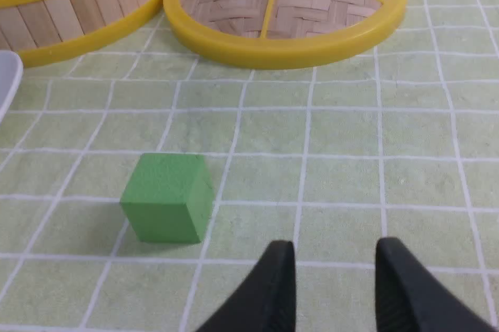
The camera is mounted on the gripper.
Question: the green cube broader than 2 cm
(yes/no)
Answer: Yes

